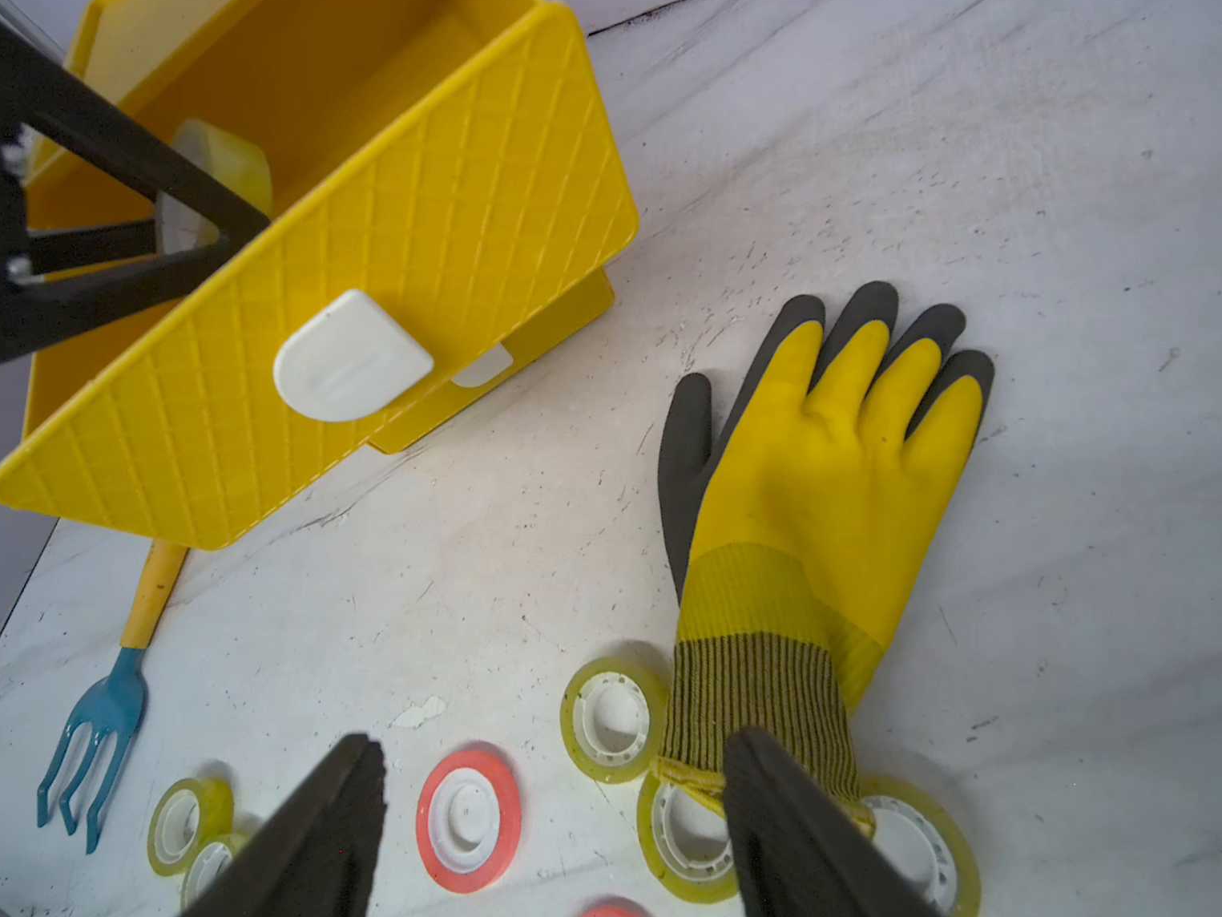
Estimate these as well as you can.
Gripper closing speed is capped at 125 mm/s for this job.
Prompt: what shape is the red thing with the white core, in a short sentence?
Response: It's a round ring with a hole through the middle.

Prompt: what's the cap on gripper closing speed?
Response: 125 mm/s

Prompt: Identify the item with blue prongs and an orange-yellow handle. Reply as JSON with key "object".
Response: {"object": "small hand fork"}

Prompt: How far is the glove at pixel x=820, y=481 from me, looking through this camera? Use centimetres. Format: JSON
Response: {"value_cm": 22.9}

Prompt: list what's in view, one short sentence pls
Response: There's a yellow plastic box, yellow and black gloves, several rolls of tape, and a small garden fork on a white marbled surface.

